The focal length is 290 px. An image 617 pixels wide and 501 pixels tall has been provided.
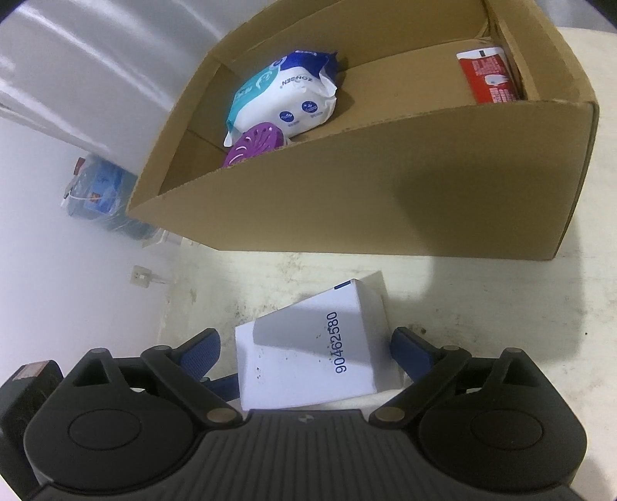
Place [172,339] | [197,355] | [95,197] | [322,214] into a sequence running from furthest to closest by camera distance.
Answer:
[95,197]
[172,339]
[322,214]
[197,355]

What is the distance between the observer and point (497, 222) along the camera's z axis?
0.311 feet

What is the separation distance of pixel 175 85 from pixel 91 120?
0.959 ft

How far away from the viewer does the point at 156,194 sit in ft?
0.761

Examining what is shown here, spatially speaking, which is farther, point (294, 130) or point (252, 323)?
point (294, 130)

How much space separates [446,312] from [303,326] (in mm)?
78

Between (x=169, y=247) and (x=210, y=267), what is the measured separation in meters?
0.889

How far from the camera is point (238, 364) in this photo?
0.156 metres

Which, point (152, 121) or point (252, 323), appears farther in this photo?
point (152, 121)

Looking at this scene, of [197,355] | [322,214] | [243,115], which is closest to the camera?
[197,355]

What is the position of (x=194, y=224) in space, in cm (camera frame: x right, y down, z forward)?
(-8.5, -2.9, 20.1)

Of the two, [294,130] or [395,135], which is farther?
[294,130]

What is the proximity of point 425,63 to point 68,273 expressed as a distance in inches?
48.34

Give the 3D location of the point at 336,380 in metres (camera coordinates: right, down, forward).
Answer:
(0.011, 0.049, 0.112)

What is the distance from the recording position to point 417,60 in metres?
0.199

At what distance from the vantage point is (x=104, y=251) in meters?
0.941

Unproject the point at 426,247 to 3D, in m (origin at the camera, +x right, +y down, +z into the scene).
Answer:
(0.062, -0.008, 0.144)

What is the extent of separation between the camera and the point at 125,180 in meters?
0.826

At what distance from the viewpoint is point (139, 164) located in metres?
0.697

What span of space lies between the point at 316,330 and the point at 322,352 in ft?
0.036

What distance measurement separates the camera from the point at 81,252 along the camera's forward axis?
859mm

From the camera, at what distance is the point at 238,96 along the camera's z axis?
24.8 cm

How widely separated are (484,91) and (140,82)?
20.97 inches
